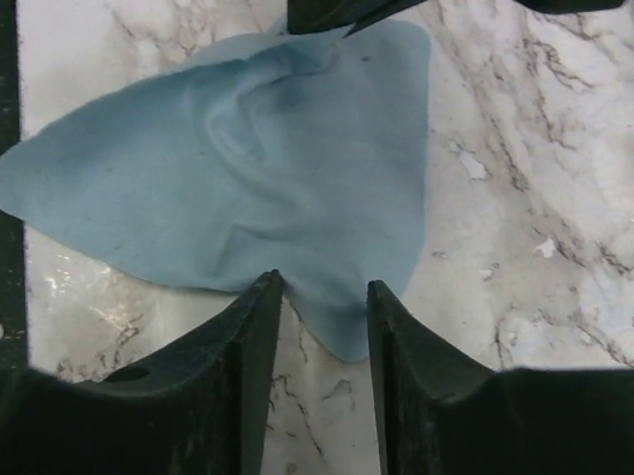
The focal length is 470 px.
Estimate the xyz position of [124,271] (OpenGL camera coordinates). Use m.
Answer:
(-0.060, -0.010, -0.150)

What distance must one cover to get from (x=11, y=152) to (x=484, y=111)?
0.16m

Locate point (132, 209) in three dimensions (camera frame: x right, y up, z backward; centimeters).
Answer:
(-5.9, 0.9, -15.4)

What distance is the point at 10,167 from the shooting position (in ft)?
0.48

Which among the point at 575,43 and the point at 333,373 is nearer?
the point at 333,373

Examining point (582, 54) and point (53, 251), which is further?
point (582, 54)

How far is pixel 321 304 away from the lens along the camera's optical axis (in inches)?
6.15

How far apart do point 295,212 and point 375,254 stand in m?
0.03

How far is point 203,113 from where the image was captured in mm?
159

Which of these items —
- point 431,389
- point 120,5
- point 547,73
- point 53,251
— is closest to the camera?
point 431,389

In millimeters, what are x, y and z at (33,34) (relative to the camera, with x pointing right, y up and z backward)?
(-96, 69, -162)

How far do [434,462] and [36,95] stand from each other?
16.5 cm

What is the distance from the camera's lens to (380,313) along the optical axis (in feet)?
0.38

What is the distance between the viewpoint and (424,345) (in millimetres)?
88

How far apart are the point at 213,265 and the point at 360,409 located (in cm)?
6.6

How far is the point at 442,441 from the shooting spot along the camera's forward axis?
0.05 meters

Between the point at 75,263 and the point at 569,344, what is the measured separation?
6.67 inches

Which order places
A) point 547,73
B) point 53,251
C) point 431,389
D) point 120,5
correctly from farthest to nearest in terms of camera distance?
point 547,73
point 120,5
point 53,251
point 431,389

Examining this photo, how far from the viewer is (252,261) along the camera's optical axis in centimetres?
15.6

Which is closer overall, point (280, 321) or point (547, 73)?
point (280, 321)

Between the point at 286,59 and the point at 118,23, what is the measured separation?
61 millimetres

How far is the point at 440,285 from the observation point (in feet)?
0.54

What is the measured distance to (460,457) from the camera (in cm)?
5.3
